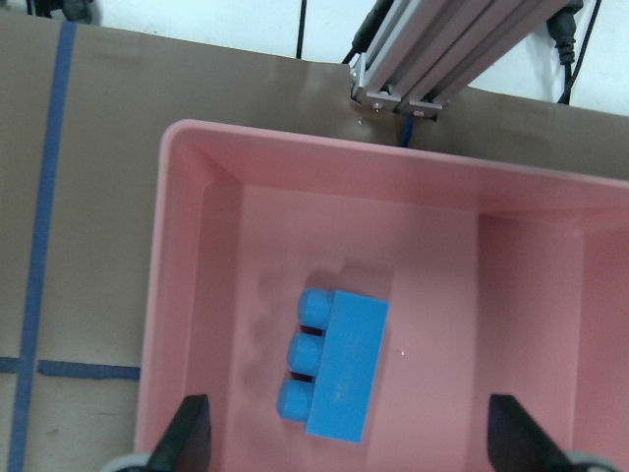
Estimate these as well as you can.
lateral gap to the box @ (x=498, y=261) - Right 5.0 inches.
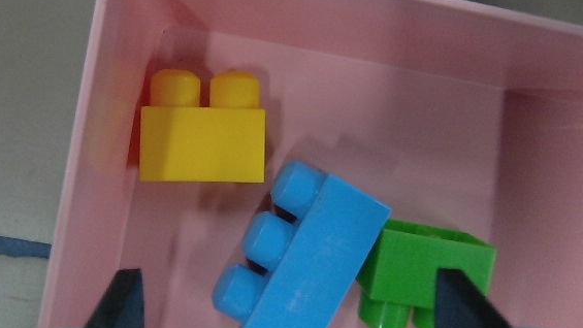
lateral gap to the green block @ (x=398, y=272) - Right 2.4 inches.
